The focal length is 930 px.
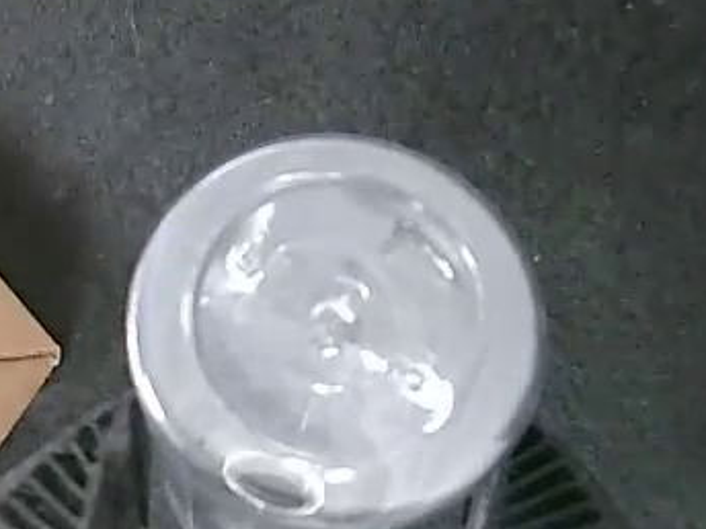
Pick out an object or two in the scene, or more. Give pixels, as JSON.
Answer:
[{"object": "uncapped bottle", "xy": [331, 322]}]

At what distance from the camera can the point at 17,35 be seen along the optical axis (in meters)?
0.226

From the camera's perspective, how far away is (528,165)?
17.6cm

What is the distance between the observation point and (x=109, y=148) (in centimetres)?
21.5

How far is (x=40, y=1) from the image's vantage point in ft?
0.733

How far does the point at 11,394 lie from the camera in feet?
0.688

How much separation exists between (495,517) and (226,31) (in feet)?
0.430

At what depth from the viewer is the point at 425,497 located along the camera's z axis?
105 mm

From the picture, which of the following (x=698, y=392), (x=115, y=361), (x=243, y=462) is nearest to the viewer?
(x=243, y=462)

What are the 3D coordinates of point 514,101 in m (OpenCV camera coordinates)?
(0.029, -0.030, 0.178)

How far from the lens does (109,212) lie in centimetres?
21.4

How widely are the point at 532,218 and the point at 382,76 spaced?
0.041 m

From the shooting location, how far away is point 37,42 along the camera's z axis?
8.81 inches

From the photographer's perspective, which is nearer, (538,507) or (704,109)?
(538,507)

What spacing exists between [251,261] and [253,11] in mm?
104

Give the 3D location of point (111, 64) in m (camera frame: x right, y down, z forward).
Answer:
(-0.056, -0.047, 0.215)

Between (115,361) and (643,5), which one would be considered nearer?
(643,5)
